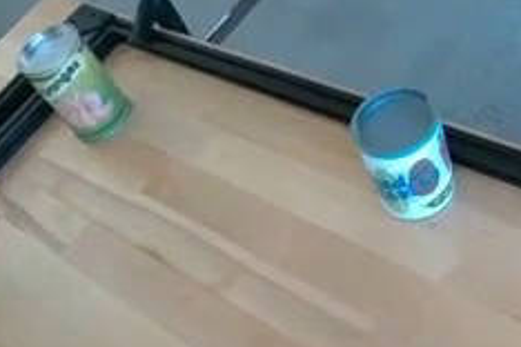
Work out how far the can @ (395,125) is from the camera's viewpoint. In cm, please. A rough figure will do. 52 centimeters from the camera.
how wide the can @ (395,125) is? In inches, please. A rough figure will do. Roughly 2 inches.
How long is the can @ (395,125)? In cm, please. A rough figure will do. around 10 centimeters
